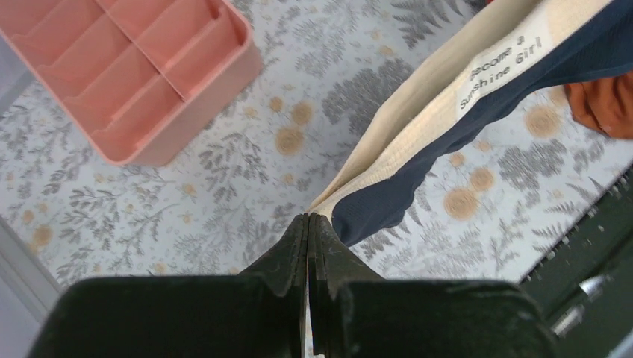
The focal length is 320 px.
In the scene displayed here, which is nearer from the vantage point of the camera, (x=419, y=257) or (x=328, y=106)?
(x=419, y=257)

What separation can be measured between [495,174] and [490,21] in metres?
0.288

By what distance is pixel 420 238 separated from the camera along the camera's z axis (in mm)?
408

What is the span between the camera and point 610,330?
372 mm

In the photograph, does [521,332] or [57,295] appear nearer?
[521,332]

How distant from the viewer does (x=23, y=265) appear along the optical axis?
473 millimetres

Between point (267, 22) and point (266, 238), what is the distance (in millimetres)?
307

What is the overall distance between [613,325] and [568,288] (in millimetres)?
58

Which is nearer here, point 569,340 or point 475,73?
point 475,73

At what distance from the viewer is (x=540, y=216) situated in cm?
39.4

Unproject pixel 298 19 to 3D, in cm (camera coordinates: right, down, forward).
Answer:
(-2.7, -23.1, 45.3)

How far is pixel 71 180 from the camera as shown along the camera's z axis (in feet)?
1.547

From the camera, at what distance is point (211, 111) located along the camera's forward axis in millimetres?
428

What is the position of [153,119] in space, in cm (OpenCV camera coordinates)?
(-22.5, -8.6, 43.6)

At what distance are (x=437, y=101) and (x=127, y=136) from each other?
421mm

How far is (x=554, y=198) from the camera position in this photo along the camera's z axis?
0.394 meters

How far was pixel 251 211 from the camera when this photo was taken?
436 mm

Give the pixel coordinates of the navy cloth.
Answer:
[418, 183]
